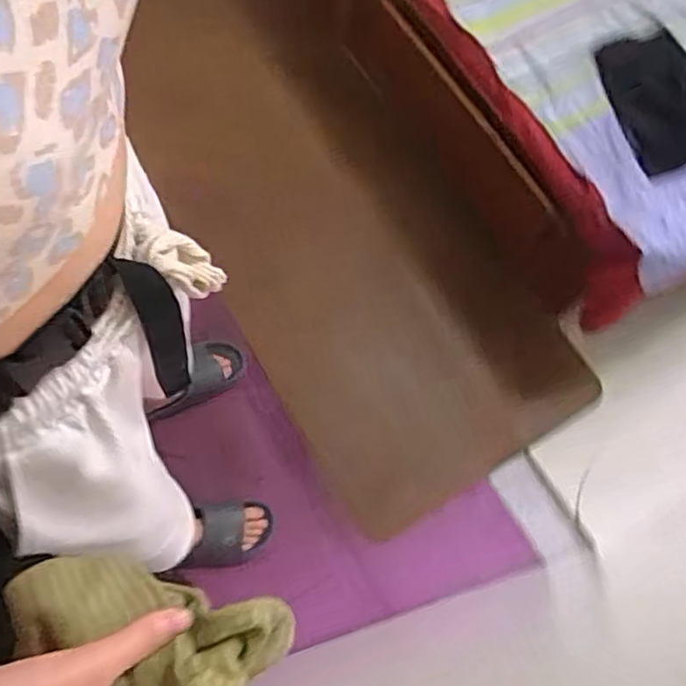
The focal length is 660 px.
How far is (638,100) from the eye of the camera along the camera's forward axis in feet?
4.145

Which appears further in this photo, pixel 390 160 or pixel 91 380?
pixel 390 160

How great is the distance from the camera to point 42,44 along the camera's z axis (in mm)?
220

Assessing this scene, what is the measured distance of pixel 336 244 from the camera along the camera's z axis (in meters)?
1.704

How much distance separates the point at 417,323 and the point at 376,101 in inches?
22.75

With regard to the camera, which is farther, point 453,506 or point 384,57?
point 384,57

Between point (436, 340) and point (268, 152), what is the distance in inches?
25.16

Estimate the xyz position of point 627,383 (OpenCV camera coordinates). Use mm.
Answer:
(654, 97, 1566)

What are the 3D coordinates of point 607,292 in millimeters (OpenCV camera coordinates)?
(490, -92, 1259)

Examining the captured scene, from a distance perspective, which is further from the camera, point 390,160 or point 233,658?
point 390,160

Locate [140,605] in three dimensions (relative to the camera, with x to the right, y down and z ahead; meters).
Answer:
(-0.111, 0.144, 0.352)

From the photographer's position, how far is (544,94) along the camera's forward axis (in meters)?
1.250

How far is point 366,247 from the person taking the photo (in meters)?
1.708

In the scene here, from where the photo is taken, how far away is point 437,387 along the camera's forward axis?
5.335 feet

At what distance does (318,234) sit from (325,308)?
19.0cm

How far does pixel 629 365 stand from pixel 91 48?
5.024ft

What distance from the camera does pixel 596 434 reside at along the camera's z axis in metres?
1.514

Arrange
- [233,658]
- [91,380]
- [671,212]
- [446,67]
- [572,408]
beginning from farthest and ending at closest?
[572,408] > [446,67] > [671,212] > [91,380] > [233,658]

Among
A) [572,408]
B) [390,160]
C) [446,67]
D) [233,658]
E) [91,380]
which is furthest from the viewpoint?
[390,160]

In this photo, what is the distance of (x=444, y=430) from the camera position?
1.585m

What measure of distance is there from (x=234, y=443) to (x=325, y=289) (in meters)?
0.497

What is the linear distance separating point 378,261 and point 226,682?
143.8cm

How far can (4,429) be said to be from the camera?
38.9 cm
